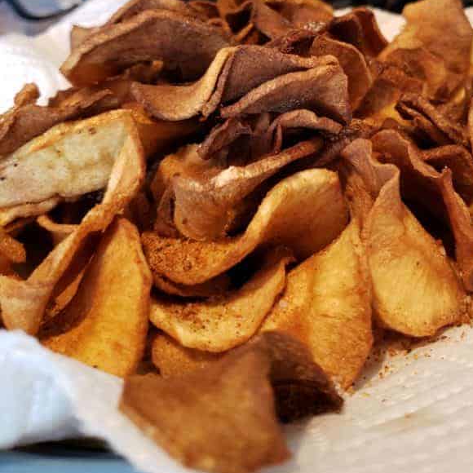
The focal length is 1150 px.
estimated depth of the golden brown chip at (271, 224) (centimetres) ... 27
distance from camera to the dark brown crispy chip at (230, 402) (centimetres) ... 23
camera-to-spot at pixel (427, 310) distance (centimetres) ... 27
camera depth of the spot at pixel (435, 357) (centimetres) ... 27
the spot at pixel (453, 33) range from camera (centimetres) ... 34
